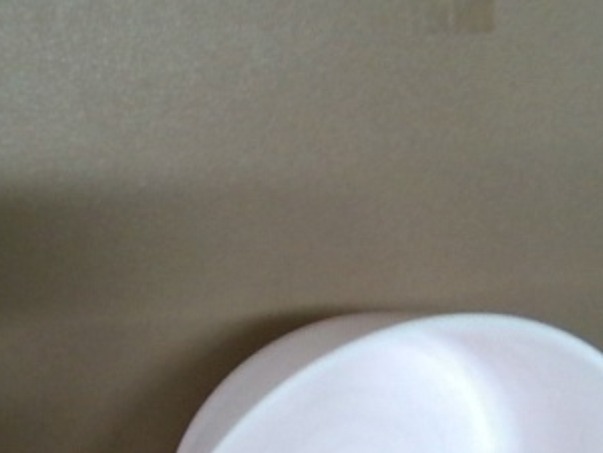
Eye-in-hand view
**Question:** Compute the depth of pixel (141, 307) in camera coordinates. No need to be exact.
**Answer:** 17 centimeters or so.

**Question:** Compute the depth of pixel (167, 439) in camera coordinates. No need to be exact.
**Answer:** 18 centimeters or so.

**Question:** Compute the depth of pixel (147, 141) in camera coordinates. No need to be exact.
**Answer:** 17 centimeters or so.

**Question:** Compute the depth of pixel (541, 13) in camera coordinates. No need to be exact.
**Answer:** 20 centimeters or so.

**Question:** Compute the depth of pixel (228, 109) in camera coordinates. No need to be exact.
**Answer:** 17 centimeters or so.

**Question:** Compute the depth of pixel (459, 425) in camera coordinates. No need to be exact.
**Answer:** 20 centimeters or so.

